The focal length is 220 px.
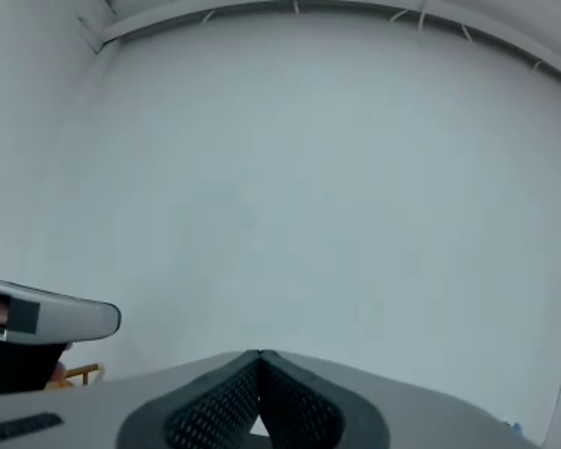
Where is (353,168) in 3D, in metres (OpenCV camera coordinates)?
(0.215, -0.167, 0.642)

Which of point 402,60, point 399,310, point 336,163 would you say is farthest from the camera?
point 402,60

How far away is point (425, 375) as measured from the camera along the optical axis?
0.45 m

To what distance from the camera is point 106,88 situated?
0.88 meters

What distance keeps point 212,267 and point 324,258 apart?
0.977ft

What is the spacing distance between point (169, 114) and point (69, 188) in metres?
0.53

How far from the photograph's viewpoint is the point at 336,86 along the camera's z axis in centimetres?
74.2

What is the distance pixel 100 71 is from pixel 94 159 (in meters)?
0.72

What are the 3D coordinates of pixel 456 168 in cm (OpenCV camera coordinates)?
(56.5, -19.1, 62.3)

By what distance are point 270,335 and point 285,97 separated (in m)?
0.76

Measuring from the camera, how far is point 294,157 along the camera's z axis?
2.176 feet

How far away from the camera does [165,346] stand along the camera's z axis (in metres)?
0.52

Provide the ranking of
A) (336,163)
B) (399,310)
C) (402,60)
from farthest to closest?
1. (402,60)
2. (336,163)
3. (399,310)

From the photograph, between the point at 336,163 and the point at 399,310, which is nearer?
the point at 399,310

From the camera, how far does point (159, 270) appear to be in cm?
58.4

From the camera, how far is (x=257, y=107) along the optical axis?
2.399 feet

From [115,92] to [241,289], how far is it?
1.11 m

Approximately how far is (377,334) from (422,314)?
131mm

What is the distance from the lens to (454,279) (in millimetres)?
519

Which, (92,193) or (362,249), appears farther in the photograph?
(92,193)

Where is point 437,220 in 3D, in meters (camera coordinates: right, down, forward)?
(0.447, -0.020, 0.577)

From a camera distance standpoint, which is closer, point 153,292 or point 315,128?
point 153,292

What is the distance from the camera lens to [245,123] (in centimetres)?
71.3
